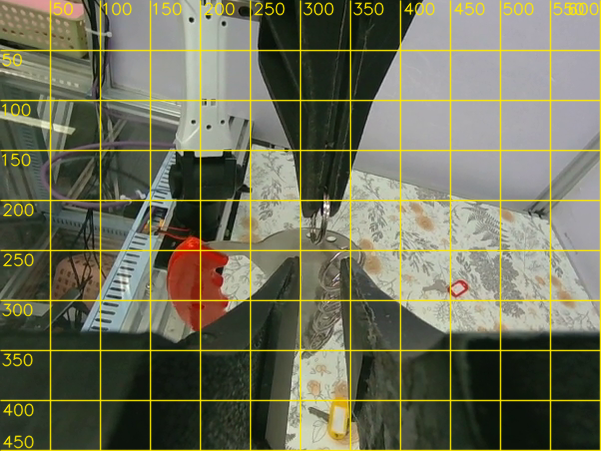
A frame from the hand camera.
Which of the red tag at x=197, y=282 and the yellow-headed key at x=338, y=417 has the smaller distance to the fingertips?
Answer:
the red tag
